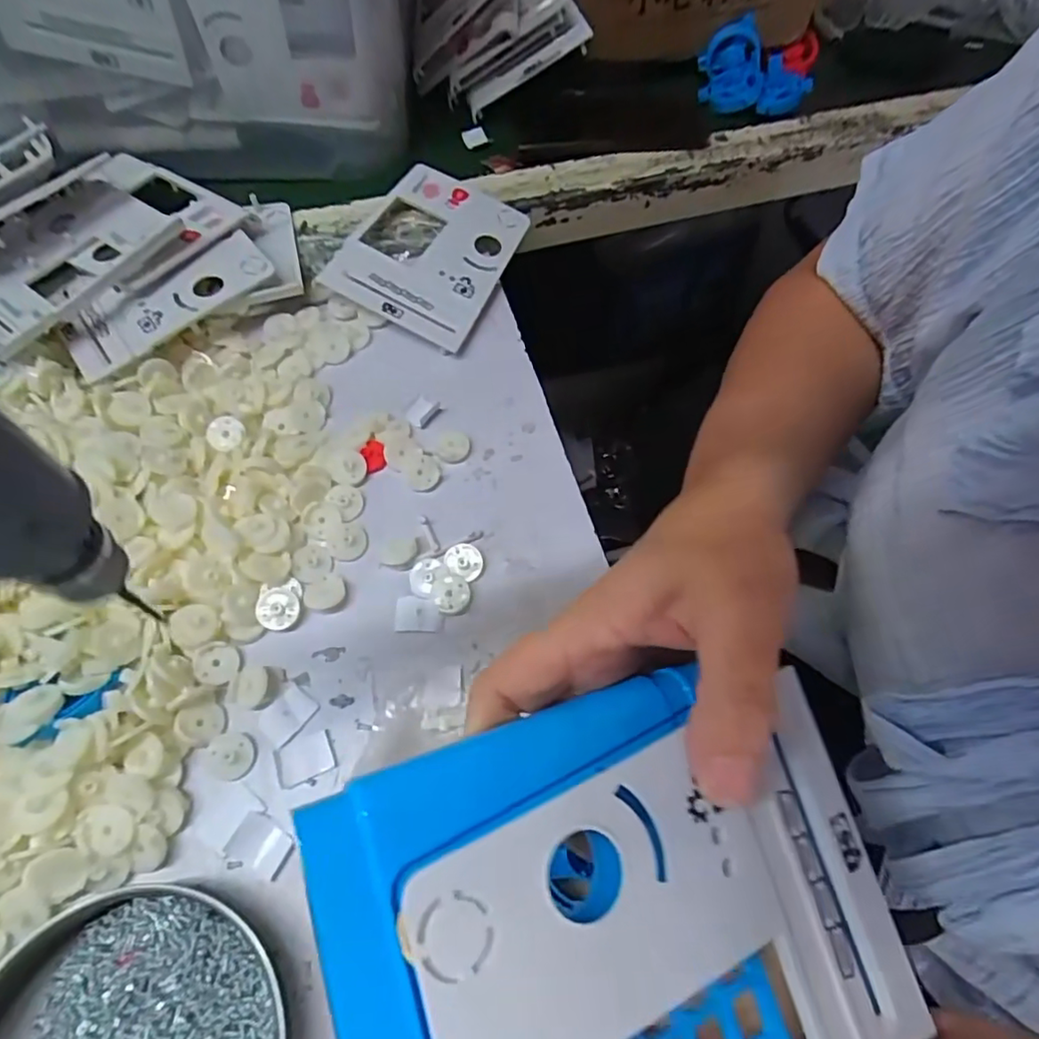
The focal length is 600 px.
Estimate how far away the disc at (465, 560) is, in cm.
35.9
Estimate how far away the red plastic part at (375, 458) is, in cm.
39.1
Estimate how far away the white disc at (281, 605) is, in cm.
34.4
